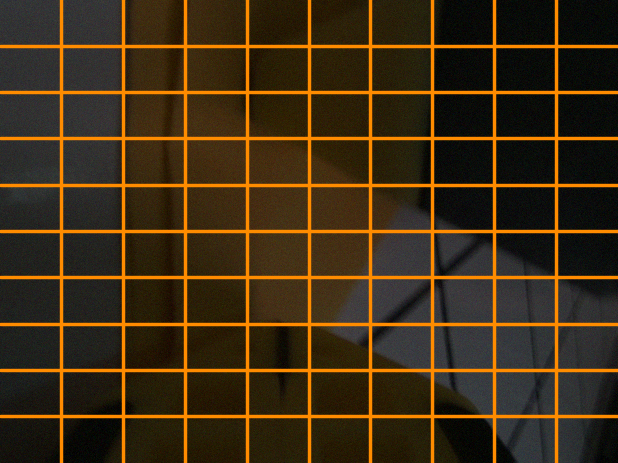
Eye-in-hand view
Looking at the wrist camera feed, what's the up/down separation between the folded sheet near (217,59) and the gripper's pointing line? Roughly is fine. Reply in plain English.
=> The up/down offset of the folded sheet near (217,59) from the tool axis, in the gripper's frame, is 5 centimetres up.
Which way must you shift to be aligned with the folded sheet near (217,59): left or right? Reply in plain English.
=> Relative to my fingers, the folded sheet near (217,59) is on my left.
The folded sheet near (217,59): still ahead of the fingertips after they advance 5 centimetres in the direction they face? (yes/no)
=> No.
